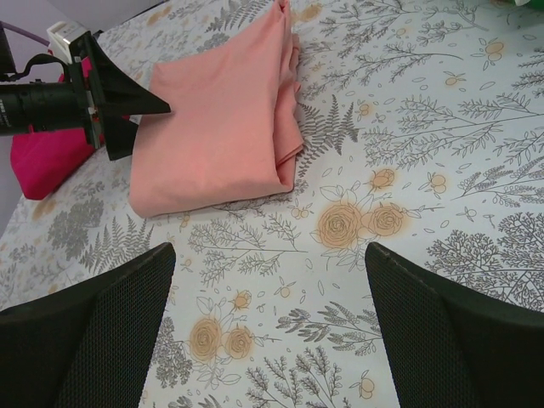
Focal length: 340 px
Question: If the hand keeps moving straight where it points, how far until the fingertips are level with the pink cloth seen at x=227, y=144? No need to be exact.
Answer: About 19 cm along the axis.

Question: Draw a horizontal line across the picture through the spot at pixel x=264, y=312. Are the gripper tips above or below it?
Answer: In the picture, the gripper tips are above the spot at pixel x=264, y=312.

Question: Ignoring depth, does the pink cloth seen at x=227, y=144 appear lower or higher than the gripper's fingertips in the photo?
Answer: The pink cloth seen at x=227, y=144 is higher in the photo.

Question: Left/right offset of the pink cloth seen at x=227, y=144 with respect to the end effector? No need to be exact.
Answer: It's 5 cm to the left.

